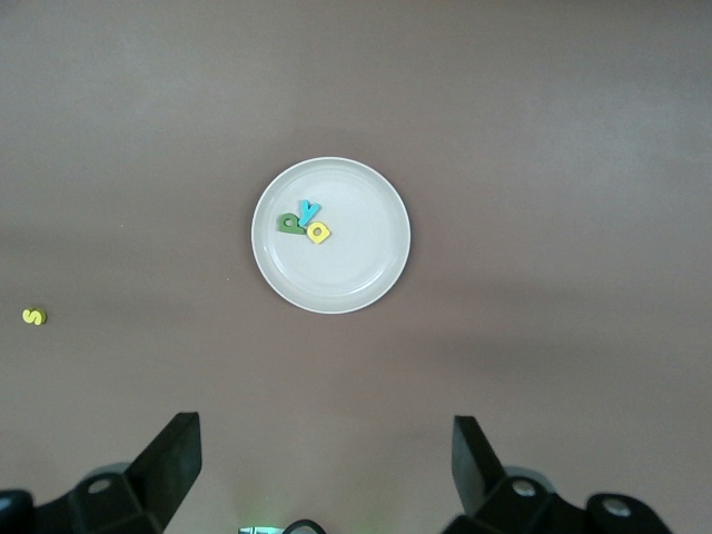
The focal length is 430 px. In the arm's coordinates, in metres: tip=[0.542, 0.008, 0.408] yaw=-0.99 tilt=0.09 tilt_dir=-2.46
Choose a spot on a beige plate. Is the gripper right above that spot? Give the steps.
Beige plate: pixel (358, 257)
Spot straight below the gripper: (344, 251)
Gap right in the image ≈ 0.019 m
Gap up in the image ≈ -0.009 m
Image right, in the arm's axes = (cos(yaw), sin(yaw)) = (cos(-0.99), sin(-0.99)) = (0.549, -0.836)
Image up, in the arm's axes = (-sin(yaw), cos(yaw)) = (0.836, 0.549)
Move = gap right × image right + gap up × image up = 0.019 × (0.549, -0.836) + (-0.009) × (0.836, 0.549) = (0.003, -0.021) m
Target = tip + move = (0.542, 0.008) + (0.003, -0.021) = (0.545, -0.013) m
Length of the move = √(0.003² + (-0.021)²) = 0.021 m
Lined up (within 0.02 m)? 0.021 ≥ 0.02, so no
